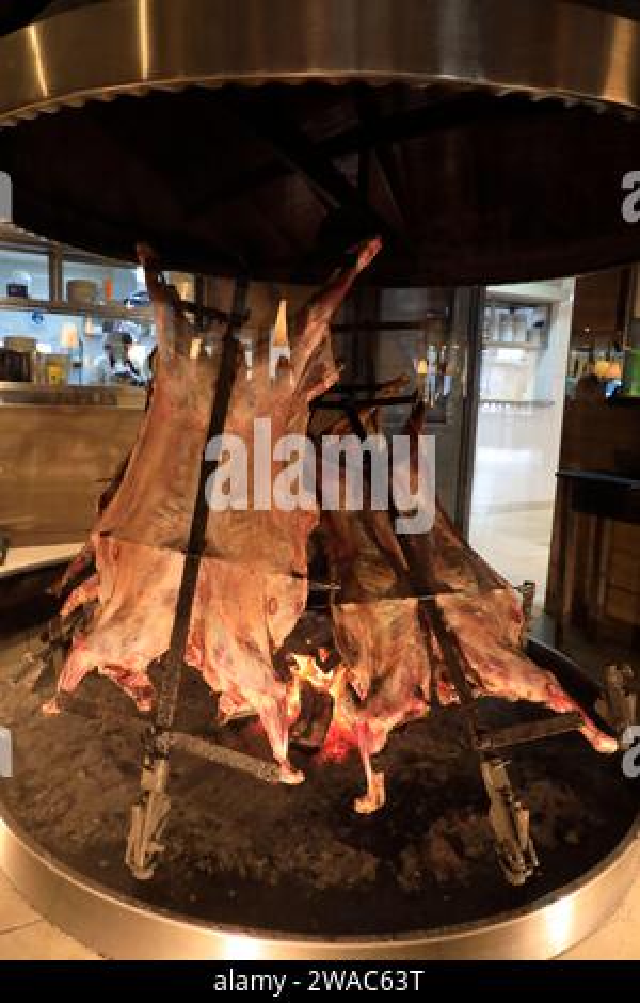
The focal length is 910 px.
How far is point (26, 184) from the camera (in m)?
1.99
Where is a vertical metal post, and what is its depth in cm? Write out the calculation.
Pixel: (178, 643)
Edges: (139, 878), (242, 280)
Size in pixels = sqrt((242 - 139)^2 + (878 - 280)^2) = 607 px
Actual size: about 115.5 cm
Distance from the camera = focal length * actual size / size in pixels = 910 * 115.5 / 607 = 173.2 cm
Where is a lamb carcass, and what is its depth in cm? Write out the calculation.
Pixel: (233, 538)
Edges: (148, 709), (365, 244)
Size in pixels = sqrt((365 - 148)^2 + (709 - 244)^2) = 513 px
Actual size: about 106.8 cm
Distance from the camera = focal length * actual size / size in pixels = 910 * 106.8 / 513 = 189.5 cm
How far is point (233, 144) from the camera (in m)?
2.17
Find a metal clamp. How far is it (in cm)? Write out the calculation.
Pixel: (508, 824)
Edges: (491, 760), (523, 882)
Size in pixels = sqrt((523 - 491)^2 + (882 - 760)^2) = 126 px
Actual size: about 24.5 cm
Distance from the camera = focal length * actual size / size in pixels = 910 * 24.5 / 126 = 176.9 cm
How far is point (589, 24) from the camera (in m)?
1.34
